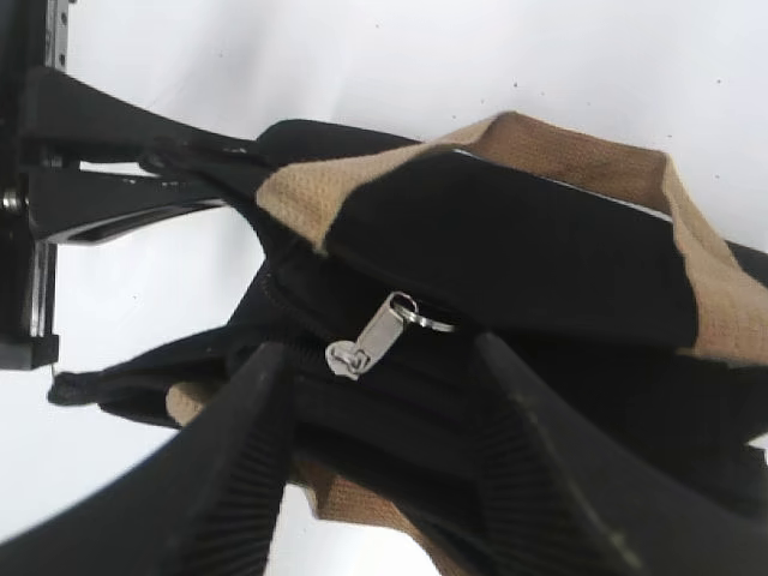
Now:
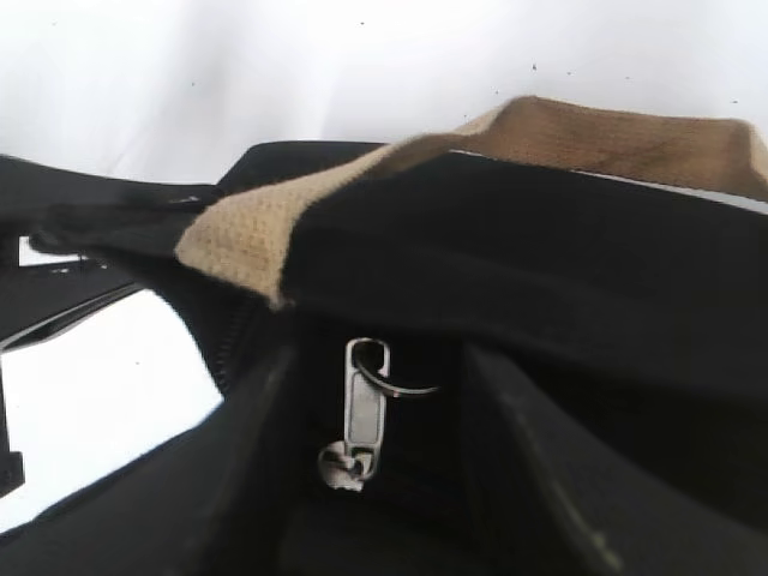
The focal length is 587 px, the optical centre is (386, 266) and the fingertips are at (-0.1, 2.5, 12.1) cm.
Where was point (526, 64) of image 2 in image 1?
[509, 81]
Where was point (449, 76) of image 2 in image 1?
[445, 82]
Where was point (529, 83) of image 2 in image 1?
[510, 98]
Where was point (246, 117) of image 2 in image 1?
[268, 91]
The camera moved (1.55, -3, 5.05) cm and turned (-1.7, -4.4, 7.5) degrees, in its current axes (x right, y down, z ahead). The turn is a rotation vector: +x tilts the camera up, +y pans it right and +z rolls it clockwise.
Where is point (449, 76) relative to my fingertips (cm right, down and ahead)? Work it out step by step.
Match in image 1: (445, 82)
Lens distortion: small
Corrected for the turn = (445, 82) rotated by (1.7, 4.4, -7.5) degrees = (465, 52)
Disparity in y = 52 - 76 = -24 px
Pixels from centre = 52 - 266 = -214 px
Depth = (focal length * move down - pixels from centre * move ahead) / disparity = (587 * (-3) - (-214) * 5.05) / (-24) = (-1761 - (-1080.7)) / (-24) = -680.3 / (-24) = 28.3 cm
Right of the camera = (x - centre x) * depth / focal length = (449 - 386) * 28.3 / 587 = 3.0 cm
Down from the camera = (y - centre y) * depth / focal length = (76 - 266) * 28.3 / 587 = -9.2 cm
From the fingertips = (right, down, depth) - fingertips = (3.0, -9.2, 28.3) - (-0.1, 2.5, 12.1) = (3.1, -11.7, 16.2) cm
Between the fingers? no
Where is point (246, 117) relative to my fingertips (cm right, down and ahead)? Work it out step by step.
Match in image 1: (268, 91)
Lens distortion: small
Corrected for the turn = (268, 91) rotated by (1.7, 4.4, -7.5) degrees = (291, 88)
Disparity in x = 291 - 246 = 45 px
Pixels from centre = 291 - 386 = -95 px
Depth = (focal length * move right - pixels from centre * move ahead) / disparity = (587 * 1.55 - (-95) * 5.05) / 45 = (909.85 - (-479.75)) / 45 = 1389.6 / 45 = 30.9 cm
Right of the camera = (x - centre x) * depth / focal length = (246 - 386) * 30.9 / 587 = -7.4 cm
Down from the camera = (y - centre y) * depth / focal length = (117 - 266) * 30.9 / 587 = -7.8 cm
From the fingertips = (right, down, depth) - fingertips = (-7.4, -7.8, 30.9) - (-0.1, 2.5, 12.1) = (-7.3, -10.3, 18.8) cm
Between the fingers? no
